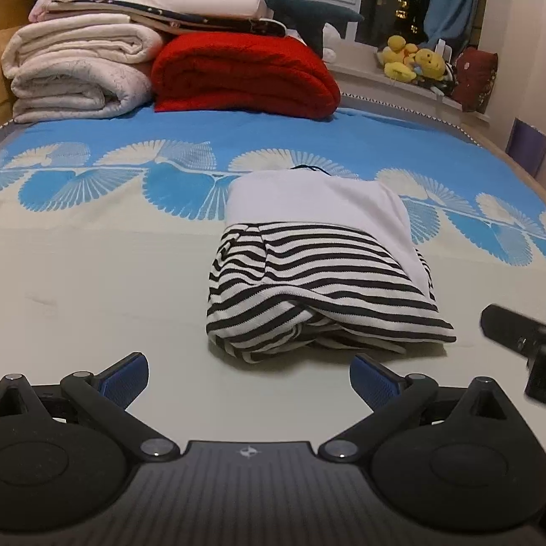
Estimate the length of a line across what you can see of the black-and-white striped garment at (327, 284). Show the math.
Real size ≈ 12.9 cm
Edge pixels: (323, 224), (332, 348)
Size in the image = √((332 − 323)² + (348 − 224)²) = 124 px
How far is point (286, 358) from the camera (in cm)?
30.1
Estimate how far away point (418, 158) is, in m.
0.754
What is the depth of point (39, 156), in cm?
61.3
